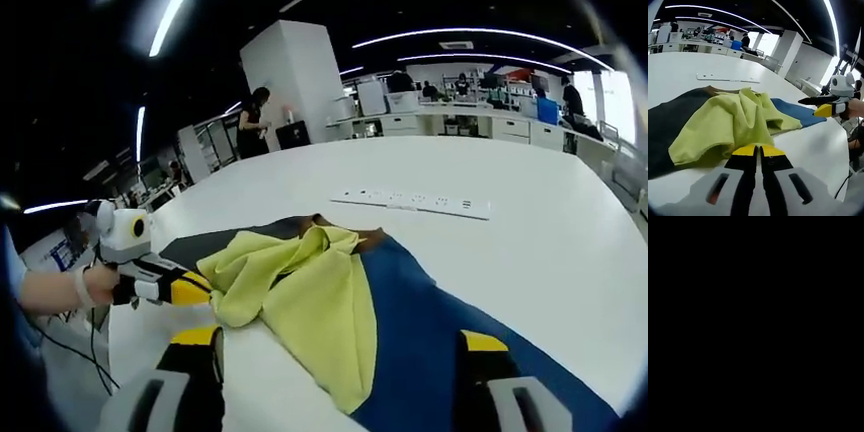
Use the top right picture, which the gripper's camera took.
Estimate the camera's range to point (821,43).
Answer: 292 cm.
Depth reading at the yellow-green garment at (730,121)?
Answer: 12 cm or so.
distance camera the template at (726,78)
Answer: Estimated at 35 cm.
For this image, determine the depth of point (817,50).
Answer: That's 348 cm.
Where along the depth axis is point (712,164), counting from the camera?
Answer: That's 11 cm.
